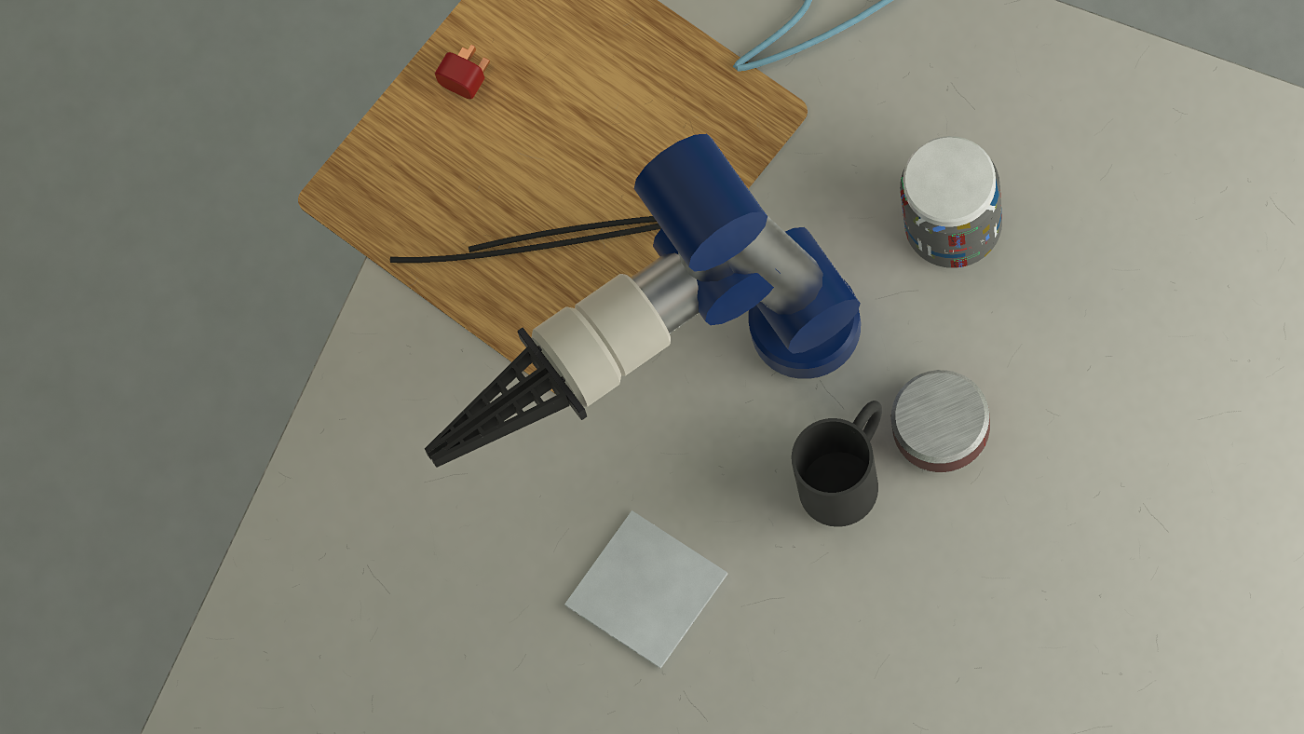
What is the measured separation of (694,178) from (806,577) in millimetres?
493

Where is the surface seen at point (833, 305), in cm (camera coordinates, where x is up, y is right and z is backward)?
(5.2, 15.4, -369.5)

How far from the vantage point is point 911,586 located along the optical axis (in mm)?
3747

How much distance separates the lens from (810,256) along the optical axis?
3695 mm

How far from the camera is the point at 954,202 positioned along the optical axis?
12.255ft

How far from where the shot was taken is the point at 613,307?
355.7 centimetres

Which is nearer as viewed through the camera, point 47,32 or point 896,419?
point 896,419

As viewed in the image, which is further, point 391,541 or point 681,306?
point 391,541

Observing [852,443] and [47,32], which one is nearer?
[852,443]

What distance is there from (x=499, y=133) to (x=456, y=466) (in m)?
0.314

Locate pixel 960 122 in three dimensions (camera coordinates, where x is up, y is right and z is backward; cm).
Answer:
(21.8, 27.5, -388.0)

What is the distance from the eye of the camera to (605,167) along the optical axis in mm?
3897

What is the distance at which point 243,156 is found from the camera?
4.952 meters

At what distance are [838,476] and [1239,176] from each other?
446 mm

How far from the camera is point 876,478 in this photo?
12.323 feet

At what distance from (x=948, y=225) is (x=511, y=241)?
40.5cm

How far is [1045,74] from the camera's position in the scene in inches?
153.02
